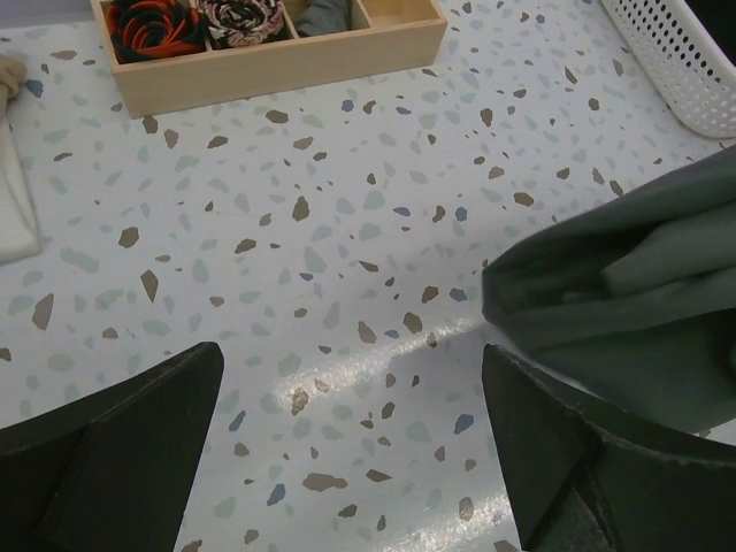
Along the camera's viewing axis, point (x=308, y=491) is 0.313 m out.
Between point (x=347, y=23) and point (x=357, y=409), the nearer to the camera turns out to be point (x=357, y=409).
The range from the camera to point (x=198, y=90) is 0.395 m.
